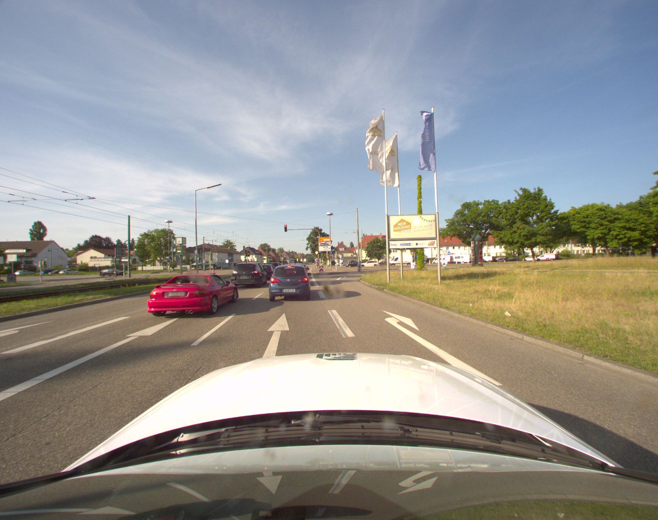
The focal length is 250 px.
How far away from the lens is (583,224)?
3697 centimetres

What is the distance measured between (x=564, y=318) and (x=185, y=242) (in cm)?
4036

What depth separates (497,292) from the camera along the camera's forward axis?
10603 millimetres

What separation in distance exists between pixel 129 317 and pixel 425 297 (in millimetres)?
9849

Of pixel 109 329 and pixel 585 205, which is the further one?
pixel 585 205

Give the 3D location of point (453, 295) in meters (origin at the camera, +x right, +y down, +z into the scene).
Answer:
(5.38, 1.50, 10.62)

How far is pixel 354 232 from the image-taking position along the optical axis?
39.3m

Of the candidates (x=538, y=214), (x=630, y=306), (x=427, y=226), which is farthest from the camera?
(x=538, y=214)

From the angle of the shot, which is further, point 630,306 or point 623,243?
point 623,243

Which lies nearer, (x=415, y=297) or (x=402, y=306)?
(x=402, y=306)

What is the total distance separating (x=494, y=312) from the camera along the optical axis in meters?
6.81

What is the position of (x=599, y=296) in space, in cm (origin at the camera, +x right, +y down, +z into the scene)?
(986, 131, 889)

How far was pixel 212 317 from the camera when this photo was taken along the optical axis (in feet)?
23.8

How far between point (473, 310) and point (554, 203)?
127ft

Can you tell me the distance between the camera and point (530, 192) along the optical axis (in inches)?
1389

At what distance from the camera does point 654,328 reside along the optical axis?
5022mm

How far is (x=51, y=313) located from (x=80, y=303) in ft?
4.51

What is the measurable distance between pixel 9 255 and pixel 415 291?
44.3 m

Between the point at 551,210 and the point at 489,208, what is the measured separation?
1436 centimetres

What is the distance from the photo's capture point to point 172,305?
6.93 m

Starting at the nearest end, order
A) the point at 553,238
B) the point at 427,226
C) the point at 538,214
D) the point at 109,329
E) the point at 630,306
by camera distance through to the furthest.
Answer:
the point at 109,329, the point at 630,306, the point at 427,226, the point at 538,214, the point at 553,238

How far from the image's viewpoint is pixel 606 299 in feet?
28.2

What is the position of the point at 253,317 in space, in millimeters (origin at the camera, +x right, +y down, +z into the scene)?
(-2160, 1627, 7184)
